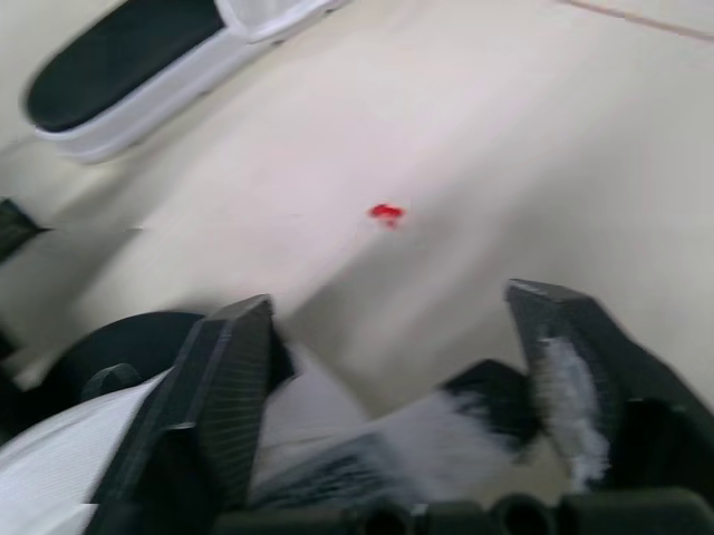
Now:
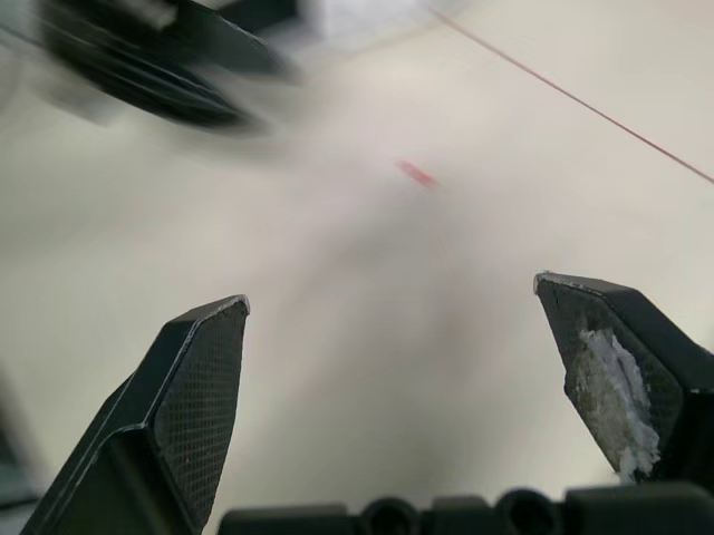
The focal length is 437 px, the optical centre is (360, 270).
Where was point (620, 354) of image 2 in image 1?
on the gripper
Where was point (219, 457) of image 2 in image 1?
on the gripper
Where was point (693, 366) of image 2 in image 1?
on the gripper
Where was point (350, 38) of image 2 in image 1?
[268, 35]
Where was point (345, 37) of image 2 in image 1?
[258, 36]
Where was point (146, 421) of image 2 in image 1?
on the gripper
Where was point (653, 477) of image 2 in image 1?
on the gripper
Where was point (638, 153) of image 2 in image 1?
out of view
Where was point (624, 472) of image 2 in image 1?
on the gripper
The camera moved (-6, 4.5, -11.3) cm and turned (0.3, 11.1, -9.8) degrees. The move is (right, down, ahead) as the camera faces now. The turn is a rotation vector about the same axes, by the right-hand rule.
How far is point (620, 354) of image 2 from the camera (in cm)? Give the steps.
Same point in image 1: it moves with the camera, so can't triangulate
Depth ~ 7.0 cm
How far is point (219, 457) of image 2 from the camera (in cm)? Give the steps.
Same point in image 1: it moves with the camera, so can't triangulate
Depth ~ 8.0 cm
